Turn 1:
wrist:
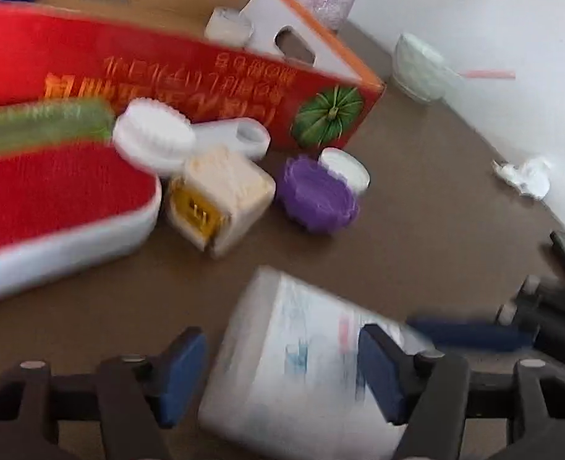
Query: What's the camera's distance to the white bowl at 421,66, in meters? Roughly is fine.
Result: ~0.62 meters
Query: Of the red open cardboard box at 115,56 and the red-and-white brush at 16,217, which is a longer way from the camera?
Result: the red open cardboard box
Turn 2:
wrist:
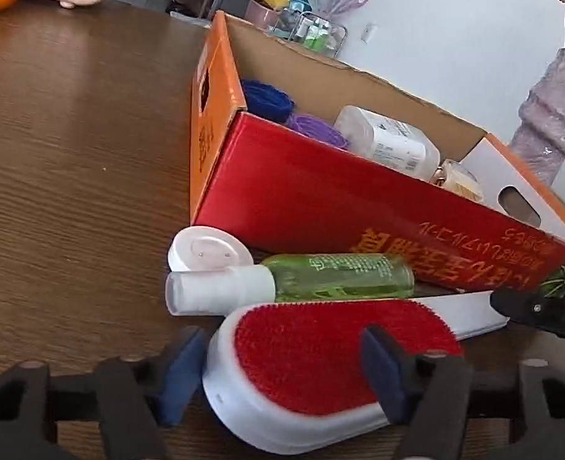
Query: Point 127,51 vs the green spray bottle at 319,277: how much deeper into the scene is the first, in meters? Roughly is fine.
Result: ~0.20 meters
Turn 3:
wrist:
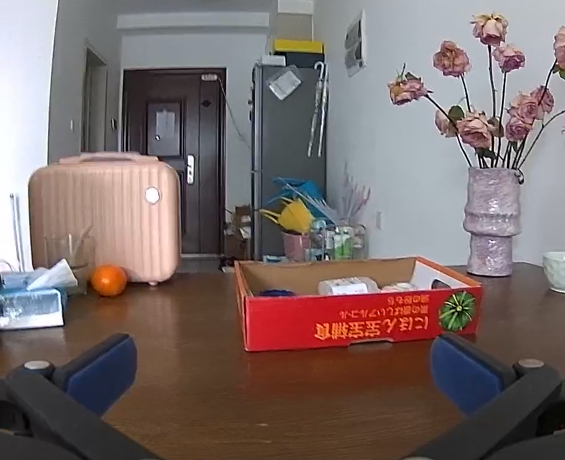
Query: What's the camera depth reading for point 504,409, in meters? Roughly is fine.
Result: ~0.07 meters
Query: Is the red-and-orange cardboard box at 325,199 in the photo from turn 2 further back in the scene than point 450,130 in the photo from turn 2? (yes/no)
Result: no
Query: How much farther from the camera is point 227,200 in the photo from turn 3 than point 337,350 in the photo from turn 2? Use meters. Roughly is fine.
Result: 4.99 meters
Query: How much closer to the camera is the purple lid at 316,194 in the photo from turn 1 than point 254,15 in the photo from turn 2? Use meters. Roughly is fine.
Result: 2.28 meters
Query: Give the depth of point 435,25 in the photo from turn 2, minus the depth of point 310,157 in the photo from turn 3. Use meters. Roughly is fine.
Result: -2.06 meters
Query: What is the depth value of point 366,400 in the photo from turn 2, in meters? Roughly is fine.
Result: ~0.14 meters
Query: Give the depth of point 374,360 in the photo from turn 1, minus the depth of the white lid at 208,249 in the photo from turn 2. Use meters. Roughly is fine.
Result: -0.09 meters
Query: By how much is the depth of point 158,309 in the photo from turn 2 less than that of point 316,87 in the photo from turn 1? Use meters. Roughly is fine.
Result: 0.12 meters
